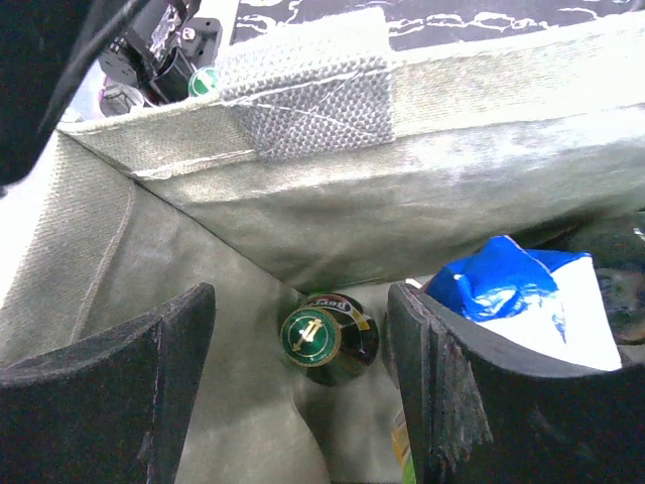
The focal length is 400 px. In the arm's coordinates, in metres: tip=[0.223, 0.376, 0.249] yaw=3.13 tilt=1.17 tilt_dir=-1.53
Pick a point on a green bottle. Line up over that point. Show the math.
Green bottle: pixel (325, 338)
Spot straight below the gripper: (314, 306)
Offset right in the picture ≈ 0.005 m
Offset up in the picture ≈ -0.016 m
Picture right, in the arm's axes = (cos(yaw), sin(yaw)) = (cos(3.13), sin(3.13)) = (-1.000, 0.012)
Picture up, in the arm's axes = (-sin(yaw), cos(yaw)) = (-0.012, -1.000)
Move = offset right × picture right + offset up × picture up = 0.005 × (-1.000, 0.012) + (-0.016) × (-0.012, -1.000) = (-0.005, 0.016) m
Target = tip + move = (0.223, 0.376) + (-0.005, 0.016) = (0.218, 0.392) m
Length of the move = √((-0.005)² + 0.016²) = 0.017 m
Lined up before the move (within 0.02 m)? 0.017 < 0.02, so yes
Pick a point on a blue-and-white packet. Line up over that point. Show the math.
Blue-and-white packet: pixel (524, 297)
Spot straight below the gripper: (314, 306)
Offset right in the picture ≈ 0.078 m
Offset up in the picture ≈ -0.006 m (measured parallel to the ground, though from here the point appears above the landing spot)
Picture right, in the arm's axes = (cos(yaw), sin(yaw)) = (cos(3.13), sin(3.13)) = (-1.000, 0.012)
Picture up, in the arm's axes = (-sin(yaw), cos(yaw)) = (-0.012, -1.000)
Move = offset right × picture right + offset up × picture up = 0.078 × (-1.000, 0.012) + (-0.006) × (-0.012, -1.000) = (-0.078, 0.007) m
Target = tip + move = (0.223, 0.376) + (-0.078, 0.007) = (0.145, 0.383) m
Length of the move = √((-0.078)² + 0.007²) = 0.078 m
Lined up before the move (within 0.02 m)? 0.078 ≥ 0.02, so no
